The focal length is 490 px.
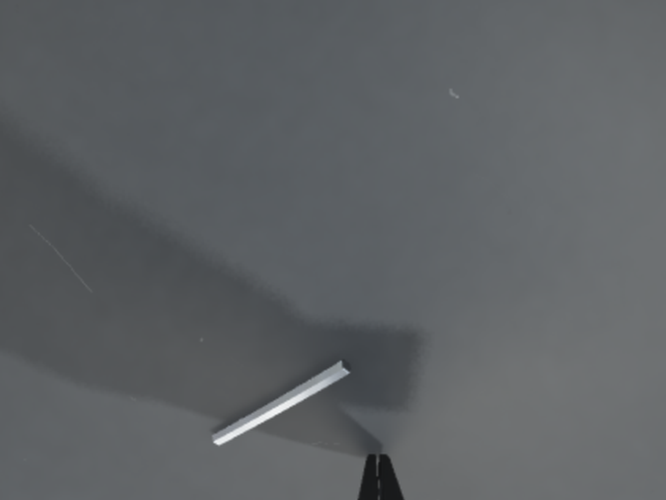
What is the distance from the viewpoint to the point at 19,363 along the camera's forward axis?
0.119 meters

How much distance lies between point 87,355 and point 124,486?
6.5cm

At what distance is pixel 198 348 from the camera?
0.348ft

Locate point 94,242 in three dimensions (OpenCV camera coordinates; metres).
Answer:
(-0.050, -0.001, 0.094)

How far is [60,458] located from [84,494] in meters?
0.024

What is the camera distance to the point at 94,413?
0.125 m

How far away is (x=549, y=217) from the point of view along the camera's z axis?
81 millimetres

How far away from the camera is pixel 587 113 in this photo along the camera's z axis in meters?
0.071

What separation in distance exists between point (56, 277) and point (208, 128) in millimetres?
55

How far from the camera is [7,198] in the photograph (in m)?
0.091

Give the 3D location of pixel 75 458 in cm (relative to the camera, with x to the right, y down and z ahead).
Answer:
(-8.9, 7.1, 14.2)

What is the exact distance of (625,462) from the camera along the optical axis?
4.57 inches

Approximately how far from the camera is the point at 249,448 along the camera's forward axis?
12.4 centimetres

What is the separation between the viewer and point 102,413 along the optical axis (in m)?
0.125

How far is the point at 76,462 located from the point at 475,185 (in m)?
0.155

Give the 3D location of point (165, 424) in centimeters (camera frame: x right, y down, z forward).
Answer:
(-4.6, 4.8, 12.3)
